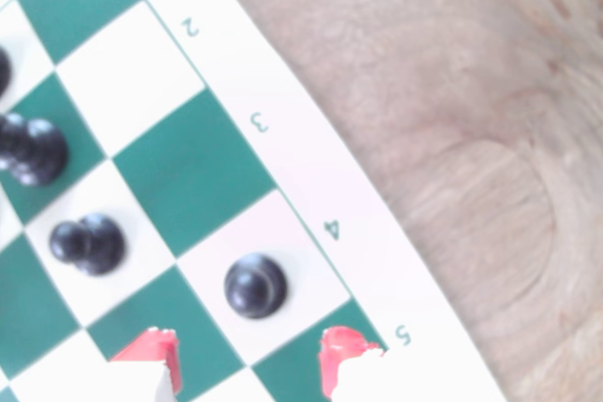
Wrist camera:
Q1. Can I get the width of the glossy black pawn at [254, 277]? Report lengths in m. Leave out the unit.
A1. 0.017

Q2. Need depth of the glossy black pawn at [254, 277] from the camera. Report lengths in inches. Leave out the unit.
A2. 5.9

